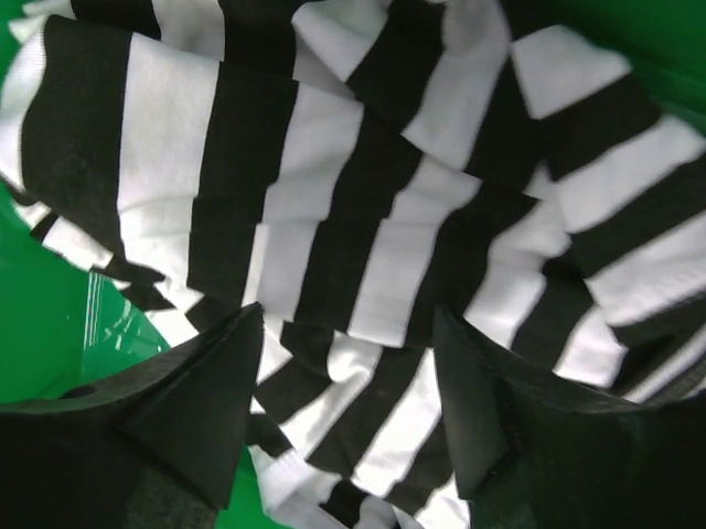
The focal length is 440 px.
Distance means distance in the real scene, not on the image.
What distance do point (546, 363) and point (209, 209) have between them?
125mm

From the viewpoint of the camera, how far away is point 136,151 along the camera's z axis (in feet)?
0.341

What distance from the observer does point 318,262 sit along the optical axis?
0.139 m

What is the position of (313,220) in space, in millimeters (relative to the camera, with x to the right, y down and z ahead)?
(-14, -12, 131)

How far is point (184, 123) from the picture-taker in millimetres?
103

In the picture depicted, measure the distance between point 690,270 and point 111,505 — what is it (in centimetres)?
15.2

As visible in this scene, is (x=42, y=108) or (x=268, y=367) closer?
(x=42, y=108)

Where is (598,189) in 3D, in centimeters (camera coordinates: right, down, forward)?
(6.4, -2.0, 11.7)

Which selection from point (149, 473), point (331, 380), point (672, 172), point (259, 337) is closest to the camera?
point (149, 473)

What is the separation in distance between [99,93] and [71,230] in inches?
1.80

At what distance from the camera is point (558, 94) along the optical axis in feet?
0.337

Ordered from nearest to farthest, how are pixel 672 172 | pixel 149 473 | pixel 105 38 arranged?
1. pixel 149 473
2. pixel 105 38
3. pixel 672 172

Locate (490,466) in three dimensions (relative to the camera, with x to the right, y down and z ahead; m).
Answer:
(0.024, 0.037, 0.079)

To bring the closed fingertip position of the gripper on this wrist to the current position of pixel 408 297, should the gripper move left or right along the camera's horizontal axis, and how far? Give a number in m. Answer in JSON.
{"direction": "right", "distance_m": 0.021}

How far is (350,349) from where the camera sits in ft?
0.502

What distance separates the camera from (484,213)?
0.132 meters

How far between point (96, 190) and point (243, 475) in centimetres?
14.8

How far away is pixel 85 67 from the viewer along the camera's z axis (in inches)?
3.74

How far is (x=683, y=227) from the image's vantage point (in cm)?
12.1

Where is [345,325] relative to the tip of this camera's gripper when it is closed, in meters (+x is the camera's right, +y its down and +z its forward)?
(0.000, 0.003, 0.000)

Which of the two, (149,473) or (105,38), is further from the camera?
(105,38)

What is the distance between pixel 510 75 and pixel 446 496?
0.514 feet

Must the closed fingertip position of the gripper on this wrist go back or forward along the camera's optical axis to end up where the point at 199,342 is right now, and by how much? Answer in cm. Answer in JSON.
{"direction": "back", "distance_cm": 4.2}

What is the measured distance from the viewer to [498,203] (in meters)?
0.128

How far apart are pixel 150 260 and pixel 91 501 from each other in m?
0.080

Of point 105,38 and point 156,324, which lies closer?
point 105,38

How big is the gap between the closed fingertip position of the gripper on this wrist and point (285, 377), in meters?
0.035
